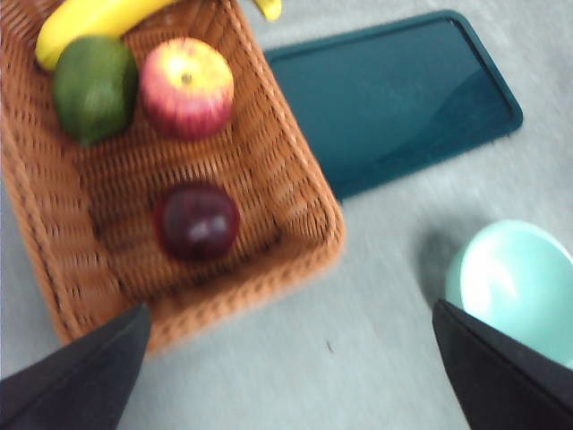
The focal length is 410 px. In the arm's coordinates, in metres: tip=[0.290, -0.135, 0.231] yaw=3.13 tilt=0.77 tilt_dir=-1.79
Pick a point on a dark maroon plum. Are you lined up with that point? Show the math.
Dark maroon plum: at (195, 221)
Where the gripper would land, going straight down: (242, 356)
Gap right in the picture ≈ -0.040 m
Gap up in the picture ≈ 0.080 m
Picture right, in the arm's axes = (cos(yaw), sin(yaw)) = (cos(3.13), sin(3.13)) = (-1.000, 0.012)
Picture up, in the arm's axes = (-sin(yaw), cos(yaw)) = (-0.012, -1.000)
Move = gap right × picture right + gap up × picture up = -0.040 × (-1.000, 0.012) + 0.080 × (-0.012, -1.000) = (0.039, -0.080) m
Goal = tip + move = (0.290, -0.135) + (0.039, -0.080) = (0.329, -0.215) m
Distance to move = √(0.039² + (-0.080)²) = 0.089 m
Lined up (within 0.02 m)? 0.089 ≥ 0.02, so no
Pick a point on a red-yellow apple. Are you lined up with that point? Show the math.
Red-yellow apple: at (186, 87)
Where the gripper would land, going straight down: (242, 356)
Gap right in the picture ≈ -0.053 m
Gap up in the picture ≈ 0.174 m
Picture right, in the arm's axes = (cos(yaw), sin(yaw)) = (cos(3.13), sin(3.13)) = (-1.000, 0.012)
Picture up, in the arm's axes = (-sin(yaw), cos(yaw)) = (-0.012, -1.000)
Move = gap right × picture right + gap up × picture up = -0.053 × (-1.000, 0.012) + 0.174 × (-0.012, -1.000) = (0.051, -0.175) m
Goal = tip + move = (0.290, -0.135) + (0.051, -0.175) = (0.341, -0.310) m
Distance to move = √(0.051² + (-0.175)²) = 0.182 m
Lined up (within 0.02 m)? 0.182 ≥ 0.02, so no
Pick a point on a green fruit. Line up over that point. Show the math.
Green fruit: at (94, 88)
Where the gripper would land, going straight down: (242, 356)
Gap right in the picture ≈ -0.116 m
Gap up in the picture ≈ 0.174 m
Picture right, in the arm's axes = (cos(yaw), sin(yaw)) = (cos(3.13), sin(3.13)) = (-1.000, 0.012)
Picture up, in the arm's axes = (-sin(yaw), cos(yaw)) = (-0.012, -1.000)
Move = gap right × picture right + gap up × picture up = -0.116 × (-1.000, 0.012) + 0.174 × (-0.012, -1.000) = (0.114, -0.175) m
Goal = tip + move = (0.290, -0.135) + (0.114, -0.175) = (0.404, -0.310) m
Distance to move = √(0.114² + (-0.175)²) = 0.209 m
Lined up before moving (within 0.02 m)? 0.209 ≥ 0.02, so no
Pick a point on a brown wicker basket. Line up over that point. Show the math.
Brown wicker basket: at (295, 179)
Where the gripper would land, going straight down: (242, 356)
Gap right in the picture ≈ 0.032 m
Gap up in the picture ≈ 0.126 m
Picture right, in the arm's axes = (cos(yaw), sin(yaw)) = (cos(3.13), sin(3.13)) = (-1.000, 0.012)
Picture up, in the arm's axes = (-sin(yaw), cos(yaw)) = (-0.012, -1.000)
Move = gap right × picture right + gap up × picture up = 0.032 × (-1.000, 0.012) + 0.126 × (-0.012, -1.000) = (-0.034, -0.126) m
Goal = tip + move = (0.290, -0.135) + (-0.034, -0.126) = (0.256, -0.261) m
Distance to move = √((-0.034)² + (-0.126)²) = 0.131 m
Lined up before moving (within 0.02 m)? 0.131 ≥ 0.02, so no
